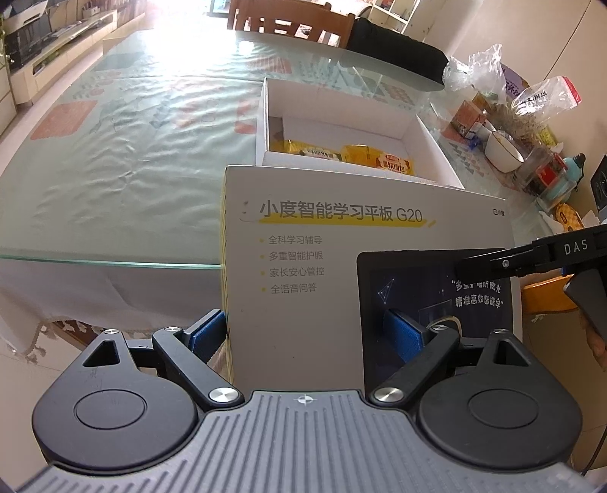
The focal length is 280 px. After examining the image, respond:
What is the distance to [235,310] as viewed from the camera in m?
0.13

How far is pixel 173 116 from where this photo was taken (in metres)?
0.34

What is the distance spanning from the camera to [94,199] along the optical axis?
236mm

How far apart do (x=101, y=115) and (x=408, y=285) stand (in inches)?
17.88

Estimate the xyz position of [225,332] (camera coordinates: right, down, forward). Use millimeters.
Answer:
(-40, 44, 130)

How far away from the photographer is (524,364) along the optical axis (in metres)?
0.06

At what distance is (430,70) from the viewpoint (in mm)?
872

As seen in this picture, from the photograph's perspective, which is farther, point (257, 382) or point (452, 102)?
point (452, 102)

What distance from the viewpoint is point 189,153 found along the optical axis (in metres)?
0.31

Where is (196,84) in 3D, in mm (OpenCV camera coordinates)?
(-191, -273, 402)

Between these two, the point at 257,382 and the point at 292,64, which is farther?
the point at 292,64

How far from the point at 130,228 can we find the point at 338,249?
0.21 m

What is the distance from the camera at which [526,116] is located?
22.72 inches

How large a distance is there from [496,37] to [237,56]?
1104mm

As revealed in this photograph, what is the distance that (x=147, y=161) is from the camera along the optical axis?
11.15 inches

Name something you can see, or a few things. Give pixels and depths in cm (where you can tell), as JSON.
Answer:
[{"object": "white bowl", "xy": [502, 151], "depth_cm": 52.7}, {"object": "glass-topped table", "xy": [113, 170]}, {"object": "open white box", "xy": [265, 125]}]
